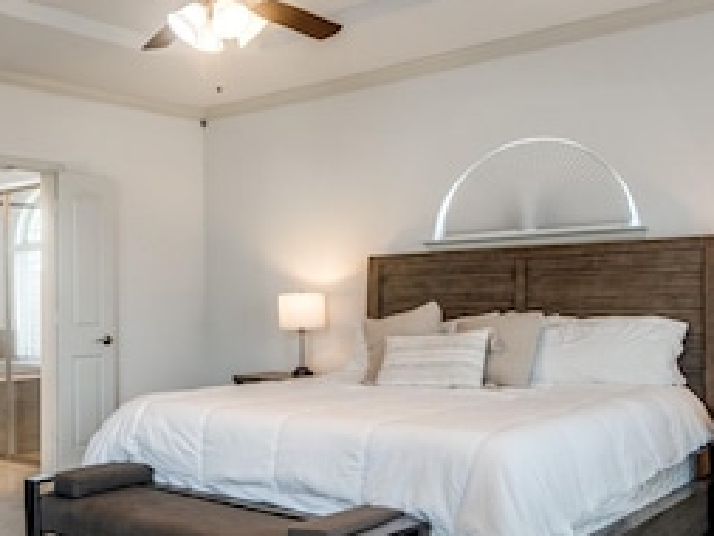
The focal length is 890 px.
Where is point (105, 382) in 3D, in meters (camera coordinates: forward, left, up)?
(6.05, 1.78, -0.81)

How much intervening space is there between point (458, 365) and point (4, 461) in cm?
388

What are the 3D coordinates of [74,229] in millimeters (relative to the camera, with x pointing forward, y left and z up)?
(5807, 1919, 258)

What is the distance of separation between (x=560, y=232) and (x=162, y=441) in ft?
8.83

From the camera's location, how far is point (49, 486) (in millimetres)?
3827

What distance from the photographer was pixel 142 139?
21.3ft

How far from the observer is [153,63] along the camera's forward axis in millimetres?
5514

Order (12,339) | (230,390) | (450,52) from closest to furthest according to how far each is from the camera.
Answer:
1. (230,390)
2. (450,52)
3. (12,339)

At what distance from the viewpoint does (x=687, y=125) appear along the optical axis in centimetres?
499

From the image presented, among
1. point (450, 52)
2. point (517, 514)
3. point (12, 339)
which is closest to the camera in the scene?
point (517, 514)

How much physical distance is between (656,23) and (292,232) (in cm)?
264

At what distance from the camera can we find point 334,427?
10.7 feet

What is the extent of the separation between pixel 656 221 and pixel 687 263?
32 cm

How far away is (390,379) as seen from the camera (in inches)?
183

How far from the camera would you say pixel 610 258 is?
16.7ft

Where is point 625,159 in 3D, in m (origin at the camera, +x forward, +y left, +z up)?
(5.17, -1.40, 0.58)

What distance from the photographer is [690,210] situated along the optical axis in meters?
4.99

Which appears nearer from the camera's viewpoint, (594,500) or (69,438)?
(594,500)

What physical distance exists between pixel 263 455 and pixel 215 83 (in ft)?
11.3

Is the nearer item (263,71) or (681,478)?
(681,478)

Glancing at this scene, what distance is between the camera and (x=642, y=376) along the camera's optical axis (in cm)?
459

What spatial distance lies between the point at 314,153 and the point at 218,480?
10.9 ft

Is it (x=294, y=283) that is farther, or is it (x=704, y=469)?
(x=294, y=283)
